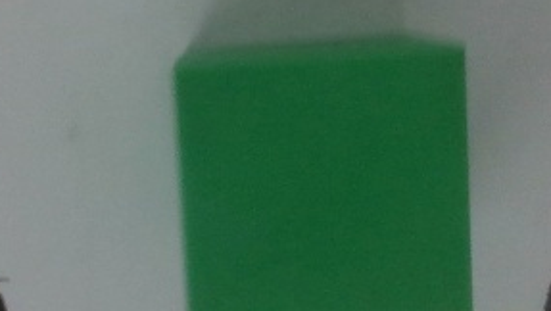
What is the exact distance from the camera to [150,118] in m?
0.190

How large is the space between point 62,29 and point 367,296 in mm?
88

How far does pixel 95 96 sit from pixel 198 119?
0.173 feet

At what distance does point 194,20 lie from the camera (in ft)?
0.612

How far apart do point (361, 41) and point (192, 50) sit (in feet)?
0.120

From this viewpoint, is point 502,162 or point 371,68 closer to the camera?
point 371,68

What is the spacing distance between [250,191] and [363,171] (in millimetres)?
19

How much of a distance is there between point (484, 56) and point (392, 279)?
0.213 ft

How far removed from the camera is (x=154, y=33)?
18.7 centimetres

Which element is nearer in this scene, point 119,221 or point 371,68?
point 371,68

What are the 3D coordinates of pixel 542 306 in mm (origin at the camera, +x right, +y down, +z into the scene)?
(61, 34, 200)

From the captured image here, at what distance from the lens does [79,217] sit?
193 millimetres

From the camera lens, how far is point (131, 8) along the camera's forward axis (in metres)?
0.186

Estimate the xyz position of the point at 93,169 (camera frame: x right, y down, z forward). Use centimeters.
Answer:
(-4.0, 0.3, 19.1)

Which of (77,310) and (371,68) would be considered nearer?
(371,68)

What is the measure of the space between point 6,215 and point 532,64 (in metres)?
0.121

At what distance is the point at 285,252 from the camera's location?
0.147 meters

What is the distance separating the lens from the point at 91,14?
0.186 meters

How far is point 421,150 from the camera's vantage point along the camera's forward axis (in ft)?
0.488

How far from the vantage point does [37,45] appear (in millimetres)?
186

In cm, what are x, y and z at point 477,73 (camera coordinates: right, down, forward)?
(4.4, -1.8, 19.1)
